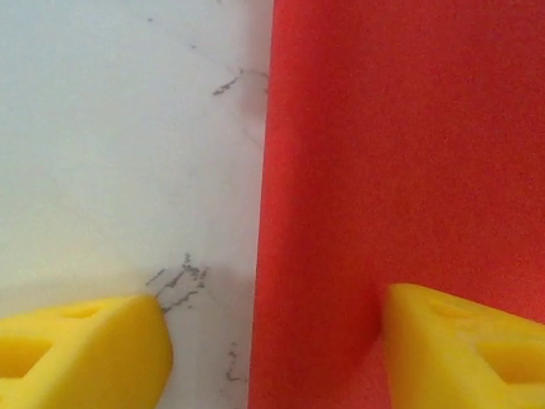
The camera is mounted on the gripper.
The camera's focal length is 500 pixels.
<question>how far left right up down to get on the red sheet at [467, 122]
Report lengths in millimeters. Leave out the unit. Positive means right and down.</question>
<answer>(+36, -34)</answer>
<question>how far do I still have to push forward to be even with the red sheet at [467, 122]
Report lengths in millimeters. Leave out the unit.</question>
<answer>12</answer>
